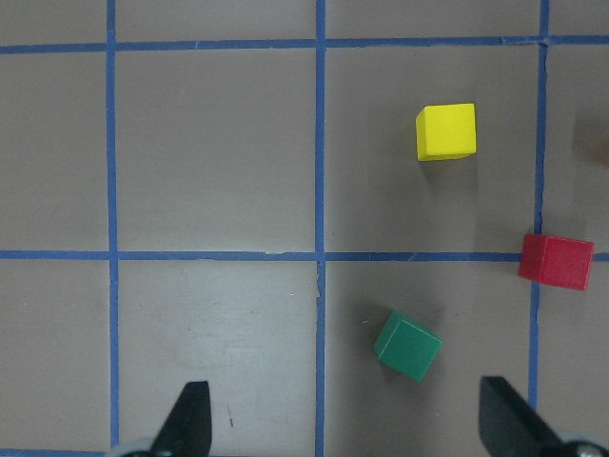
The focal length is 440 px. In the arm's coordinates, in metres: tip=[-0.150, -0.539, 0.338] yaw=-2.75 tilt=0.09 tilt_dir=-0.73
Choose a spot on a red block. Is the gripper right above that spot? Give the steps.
Red block: at (555, 261)
Going straight down, the gripper lands at: (329, 272)
Error right in the image ≈ 0.225 m
Error up in the image ≈ 0.016 m
Image right, in the arm's axes = (cos(yaw), sin(yaw)) = (cos(-2.75), sin(-2.75)) = (-0.924, -0.382)
Image up, in the arm's axes = (-sin(yaw), cos(yaw)) = (0.382, -0.924)
Move = error right × image right + error up × image up = 0.225 × (-0.924, -0.382) + 0.016 × (0.382, -0.924) = (-0.202, -0.101) m
New position = tip + move = (-0.150, -0.539) + (-0.202, -0.101) = (-0.352, -0.640) m
Length of the move = √((-0.202)² + (-0.101)²) = 0.226 m
Lined up (within 0.02 m)? 0.226 ≥ 0.02, so no
